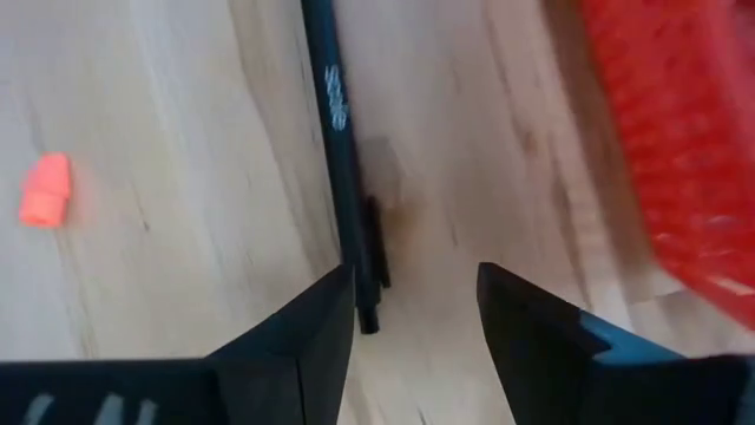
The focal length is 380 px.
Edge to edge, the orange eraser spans 18 mm.
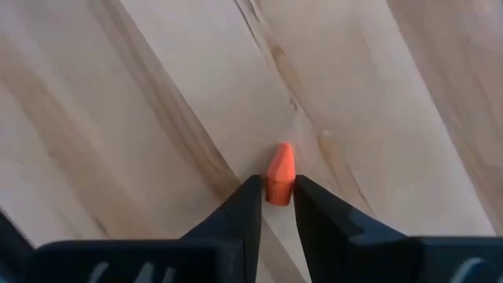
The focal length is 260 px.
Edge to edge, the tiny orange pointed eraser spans 12 mm.
